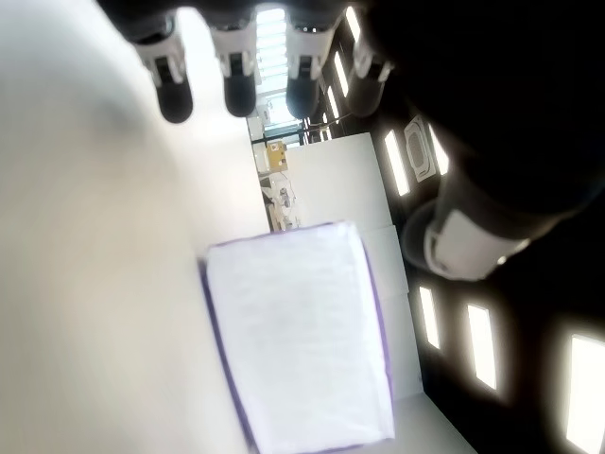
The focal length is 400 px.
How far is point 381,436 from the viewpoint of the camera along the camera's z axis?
16.6cm

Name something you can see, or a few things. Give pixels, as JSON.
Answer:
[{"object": "tissue pack", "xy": [298, 336]}]
